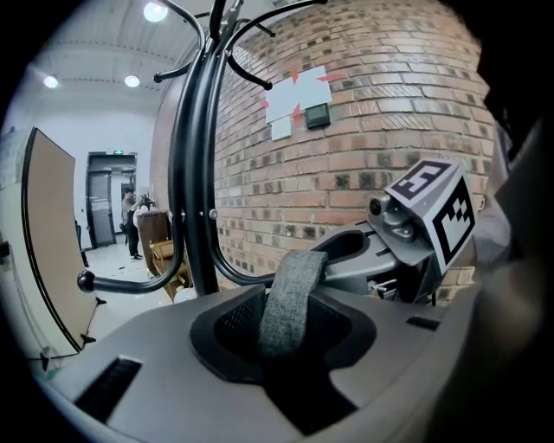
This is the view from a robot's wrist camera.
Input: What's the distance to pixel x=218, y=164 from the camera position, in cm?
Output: About 74.1 cm from the camera.
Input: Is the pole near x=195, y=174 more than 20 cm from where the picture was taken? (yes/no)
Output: No.
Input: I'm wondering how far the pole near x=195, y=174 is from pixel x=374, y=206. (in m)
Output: Around 0.192 m, point to point.
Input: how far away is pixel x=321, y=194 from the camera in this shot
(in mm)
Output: About 431 mm.
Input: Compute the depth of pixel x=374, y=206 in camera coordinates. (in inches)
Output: Somewhere near 4.6 in.
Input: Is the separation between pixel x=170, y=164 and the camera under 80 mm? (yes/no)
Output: No.
